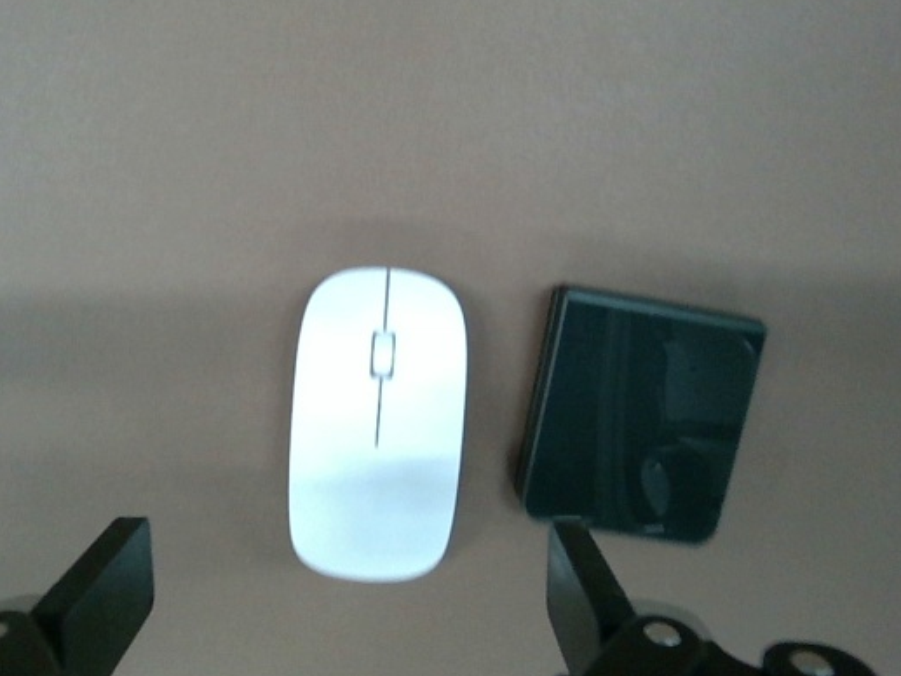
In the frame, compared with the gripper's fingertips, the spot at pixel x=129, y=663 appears lower.
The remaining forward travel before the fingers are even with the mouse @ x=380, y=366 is 5 cm.
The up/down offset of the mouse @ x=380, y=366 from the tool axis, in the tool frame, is 4 cm up.
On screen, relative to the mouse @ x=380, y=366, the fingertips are lower.
